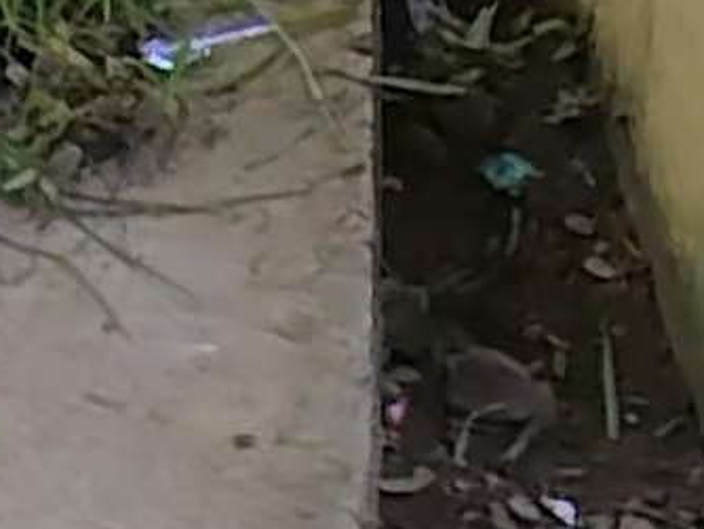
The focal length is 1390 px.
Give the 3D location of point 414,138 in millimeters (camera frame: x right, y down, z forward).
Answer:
(54, -110, 1221)

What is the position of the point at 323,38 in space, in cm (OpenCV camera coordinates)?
(-2.2, -17.2, 106.0)

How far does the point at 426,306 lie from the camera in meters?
1.029

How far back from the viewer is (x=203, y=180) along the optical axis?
0.925 m

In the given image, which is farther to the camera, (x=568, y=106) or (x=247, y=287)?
(x=568, y=106)

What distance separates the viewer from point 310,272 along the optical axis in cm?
85.5

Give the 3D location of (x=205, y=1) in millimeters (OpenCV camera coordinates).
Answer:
(-115, -207, 1084)

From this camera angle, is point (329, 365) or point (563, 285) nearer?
point (329, 365)

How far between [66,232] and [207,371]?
162mm

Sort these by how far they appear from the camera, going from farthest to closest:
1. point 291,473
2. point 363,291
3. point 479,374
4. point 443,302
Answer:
point 443,302, point 479,374, point 363,291, point 291,473

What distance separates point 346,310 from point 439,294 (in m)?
0.227

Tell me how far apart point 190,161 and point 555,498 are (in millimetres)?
324

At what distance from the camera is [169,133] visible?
955mm

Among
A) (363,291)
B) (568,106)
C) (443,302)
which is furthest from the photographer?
(568,106)

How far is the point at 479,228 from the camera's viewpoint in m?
1.099

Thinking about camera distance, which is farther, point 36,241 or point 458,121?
point 458,121

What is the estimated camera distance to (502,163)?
115.6 cm

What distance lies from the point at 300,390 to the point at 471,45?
596 mm

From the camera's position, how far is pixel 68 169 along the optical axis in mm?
906

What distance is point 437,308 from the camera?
1035mm

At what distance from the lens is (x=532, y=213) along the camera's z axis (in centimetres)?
110.4

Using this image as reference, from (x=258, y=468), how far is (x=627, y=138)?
0.481m

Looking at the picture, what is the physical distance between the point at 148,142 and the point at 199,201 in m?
0.063
